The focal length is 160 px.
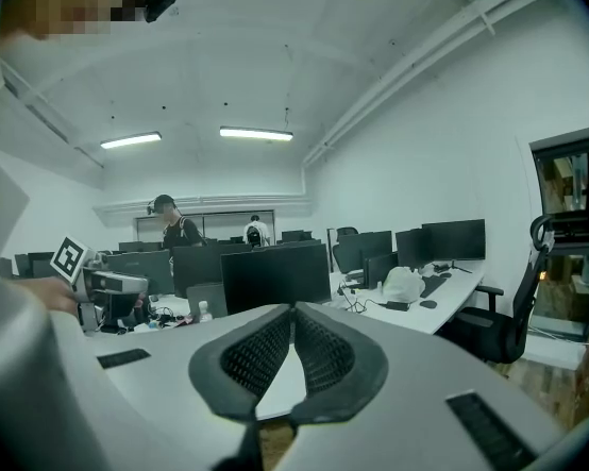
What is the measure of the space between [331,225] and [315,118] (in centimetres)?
224.8

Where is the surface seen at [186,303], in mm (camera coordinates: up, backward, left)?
(-540, -1076, 834)

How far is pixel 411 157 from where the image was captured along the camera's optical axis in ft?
5.212

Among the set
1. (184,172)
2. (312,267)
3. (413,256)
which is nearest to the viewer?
(312,267)

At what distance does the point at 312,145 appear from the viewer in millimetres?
3533

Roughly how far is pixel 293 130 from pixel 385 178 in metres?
2.129

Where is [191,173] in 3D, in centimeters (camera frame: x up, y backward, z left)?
(135.0, -308.9, 230.2)

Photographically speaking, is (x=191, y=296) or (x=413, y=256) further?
(x=413, y=256)

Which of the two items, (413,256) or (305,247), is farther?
(413,256)

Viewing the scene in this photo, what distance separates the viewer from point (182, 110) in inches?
76.53

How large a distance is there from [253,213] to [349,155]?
2.598 metres

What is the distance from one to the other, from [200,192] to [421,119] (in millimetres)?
4085

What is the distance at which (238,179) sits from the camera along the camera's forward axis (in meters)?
3.452

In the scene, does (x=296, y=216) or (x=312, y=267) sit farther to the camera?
(x=296, y=216)

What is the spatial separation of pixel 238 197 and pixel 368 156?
2.621 m

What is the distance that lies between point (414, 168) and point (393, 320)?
1792mm

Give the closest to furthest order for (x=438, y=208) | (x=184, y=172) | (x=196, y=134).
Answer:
(x=438, y=208) → (x=196, y=134) → (x=184, y=172)

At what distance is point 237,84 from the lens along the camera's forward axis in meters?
1.726

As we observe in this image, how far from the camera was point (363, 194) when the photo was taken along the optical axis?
2508 mm

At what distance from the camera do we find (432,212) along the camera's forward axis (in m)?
1.478

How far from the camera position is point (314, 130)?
2.989 metres

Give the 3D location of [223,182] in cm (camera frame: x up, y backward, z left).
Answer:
(118.9, -335.2, 160.6)

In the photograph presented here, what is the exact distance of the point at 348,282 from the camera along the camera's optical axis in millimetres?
1417
